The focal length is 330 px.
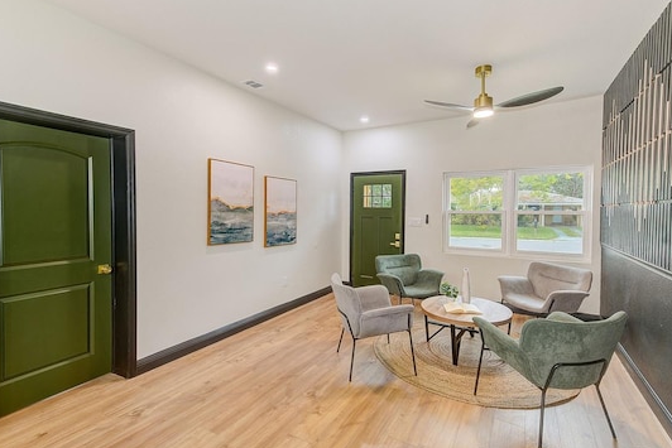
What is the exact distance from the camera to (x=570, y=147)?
4.18 meters

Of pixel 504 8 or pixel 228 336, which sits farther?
pixel 228 336

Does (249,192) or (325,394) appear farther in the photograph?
(249,192)

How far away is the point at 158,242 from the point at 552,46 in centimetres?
404

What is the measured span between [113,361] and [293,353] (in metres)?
1.63

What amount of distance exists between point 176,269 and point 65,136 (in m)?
1.44

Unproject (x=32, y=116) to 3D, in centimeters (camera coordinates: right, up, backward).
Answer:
(-214, 76, -237)

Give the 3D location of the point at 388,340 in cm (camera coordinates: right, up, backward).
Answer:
(60, -131, -370)

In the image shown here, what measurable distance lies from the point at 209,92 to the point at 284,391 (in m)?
3.10

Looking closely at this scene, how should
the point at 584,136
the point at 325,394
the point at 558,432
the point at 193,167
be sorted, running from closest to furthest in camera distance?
the point at 558,432 < the point at 325,394 < the point at 193,167 < the point at 584,136

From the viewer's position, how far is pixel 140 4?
2394 millimetres

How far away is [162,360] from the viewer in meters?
3.18

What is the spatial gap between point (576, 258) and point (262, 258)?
4.18m

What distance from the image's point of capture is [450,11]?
2.35m

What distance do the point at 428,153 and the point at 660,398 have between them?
3.89 metres

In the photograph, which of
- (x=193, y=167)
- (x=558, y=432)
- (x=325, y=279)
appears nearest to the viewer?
(x=558, y=432)

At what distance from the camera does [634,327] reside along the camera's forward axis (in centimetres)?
280

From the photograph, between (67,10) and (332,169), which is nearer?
(67,10)

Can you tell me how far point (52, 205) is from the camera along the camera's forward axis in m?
2.61

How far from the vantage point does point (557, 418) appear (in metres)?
2.35

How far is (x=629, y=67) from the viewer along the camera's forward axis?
3.02 meters

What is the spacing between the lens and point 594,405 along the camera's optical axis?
249cm

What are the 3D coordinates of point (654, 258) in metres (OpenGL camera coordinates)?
(2.45, -0.26, -2.43)
